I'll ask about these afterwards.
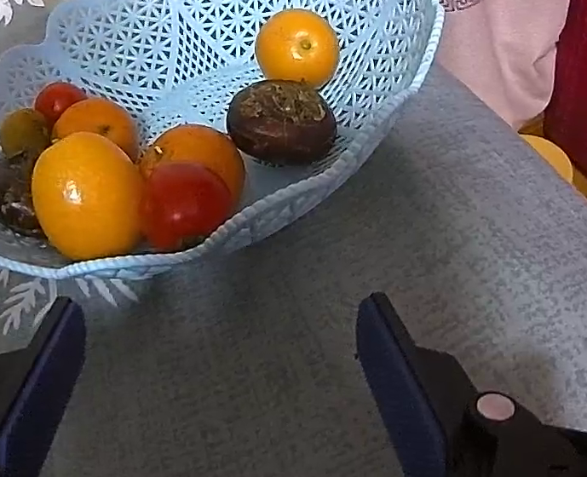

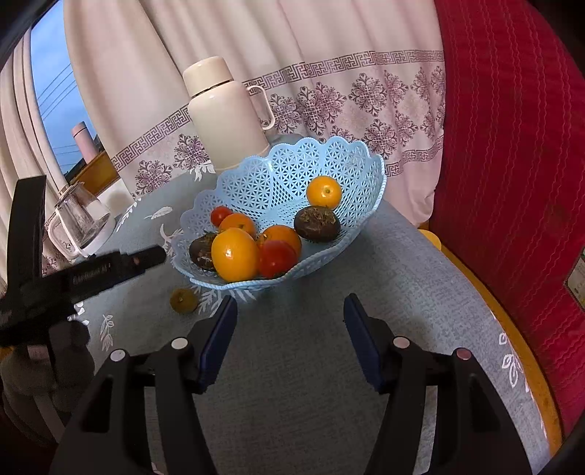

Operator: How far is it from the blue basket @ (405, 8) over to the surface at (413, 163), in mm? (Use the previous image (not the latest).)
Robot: 62
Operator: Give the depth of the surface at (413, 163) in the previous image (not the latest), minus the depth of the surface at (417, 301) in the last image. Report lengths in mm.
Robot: 60
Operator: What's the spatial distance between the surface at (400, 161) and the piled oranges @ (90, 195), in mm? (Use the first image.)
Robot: 113
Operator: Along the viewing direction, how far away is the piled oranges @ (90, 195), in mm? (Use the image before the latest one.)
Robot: 150
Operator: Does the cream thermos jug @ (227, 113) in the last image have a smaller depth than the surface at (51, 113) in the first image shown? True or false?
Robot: false
